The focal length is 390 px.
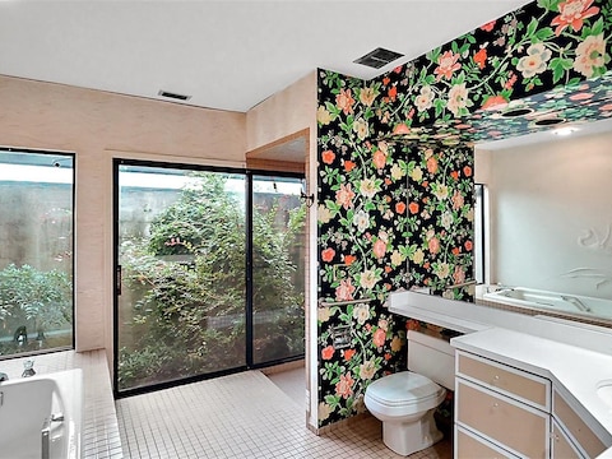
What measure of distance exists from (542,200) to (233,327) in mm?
2881

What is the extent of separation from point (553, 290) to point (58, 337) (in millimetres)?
3615

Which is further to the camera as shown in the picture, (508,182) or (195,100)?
(195,100)

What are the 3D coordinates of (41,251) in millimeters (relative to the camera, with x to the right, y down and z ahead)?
(-2058, 175, 3188)

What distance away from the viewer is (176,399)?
10.9 ft

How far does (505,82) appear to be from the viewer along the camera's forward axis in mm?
1974

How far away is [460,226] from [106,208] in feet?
9.28

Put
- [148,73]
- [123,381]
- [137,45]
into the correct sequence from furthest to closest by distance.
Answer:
1. [123,381]
2. [148,73]
3. [137,45]

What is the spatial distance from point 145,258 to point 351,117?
214cm

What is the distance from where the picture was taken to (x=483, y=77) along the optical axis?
2087 millimetres

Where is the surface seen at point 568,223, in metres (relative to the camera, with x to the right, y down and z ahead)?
(1.50, -0.03, 2.18)

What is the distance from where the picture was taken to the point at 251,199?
3.92 metres

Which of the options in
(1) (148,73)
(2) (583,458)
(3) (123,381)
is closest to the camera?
(2) (583,458)

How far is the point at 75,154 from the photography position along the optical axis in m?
3.21

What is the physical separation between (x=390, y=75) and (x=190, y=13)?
140 centimetres

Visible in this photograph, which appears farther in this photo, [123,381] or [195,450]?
[123,381]

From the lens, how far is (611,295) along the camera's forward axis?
200 centimetres

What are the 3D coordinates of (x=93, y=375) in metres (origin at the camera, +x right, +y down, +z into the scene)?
(-1.46, 1.01, 2.79)

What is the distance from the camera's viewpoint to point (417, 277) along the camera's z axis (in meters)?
3.07

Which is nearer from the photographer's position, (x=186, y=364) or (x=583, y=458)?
(x=583, y=458)

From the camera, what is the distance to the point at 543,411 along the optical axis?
166 centimetres

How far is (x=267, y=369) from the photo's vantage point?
3.97 meters

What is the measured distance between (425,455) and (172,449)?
1.62 metres
